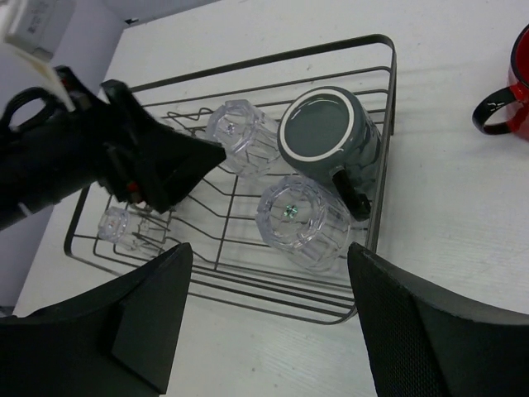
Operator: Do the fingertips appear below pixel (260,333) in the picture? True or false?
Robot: False.
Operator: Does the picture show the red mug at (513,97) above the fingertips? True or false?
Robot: True.
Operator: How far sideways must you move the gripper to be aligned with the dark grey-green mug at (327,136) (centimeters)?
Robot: 5.0 cm right, approximately.
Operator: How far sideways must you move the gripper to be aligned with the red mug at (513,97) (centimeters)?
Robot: 18.6 cm right, approximately.
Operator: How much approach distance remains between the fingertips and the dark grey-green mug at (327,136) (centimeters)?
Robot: The dark grey-green mug at (327,136): 14.0 cm.
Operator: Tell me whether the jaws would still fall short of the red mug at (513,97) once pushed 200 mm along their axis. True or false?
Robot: False
